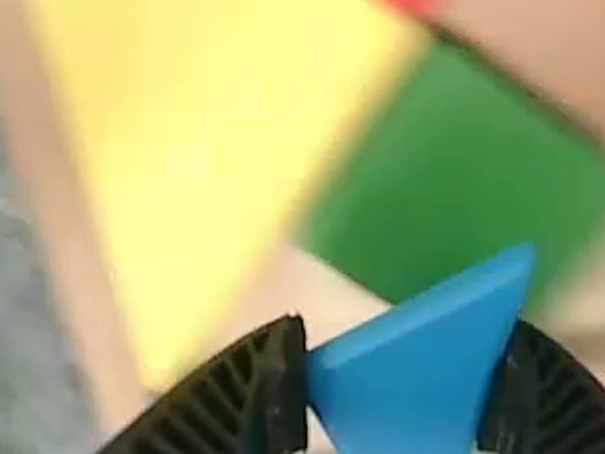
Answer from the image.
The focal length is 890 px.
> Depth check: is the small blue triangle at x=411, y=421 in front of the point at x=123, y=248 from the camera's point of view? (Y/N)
Y.
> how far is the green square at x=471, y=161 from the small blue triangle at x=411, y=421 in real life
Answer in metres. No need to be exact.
0.04m.
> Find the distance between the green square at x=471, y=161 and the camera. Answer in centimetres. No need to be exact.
13cm.
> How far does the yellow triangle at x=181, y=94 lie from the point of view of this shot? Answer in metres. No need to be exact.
0.14m.
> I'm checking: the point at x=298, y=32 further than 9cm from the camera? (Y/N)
Y.
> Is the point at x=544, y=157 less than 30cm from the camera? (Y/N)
Y.
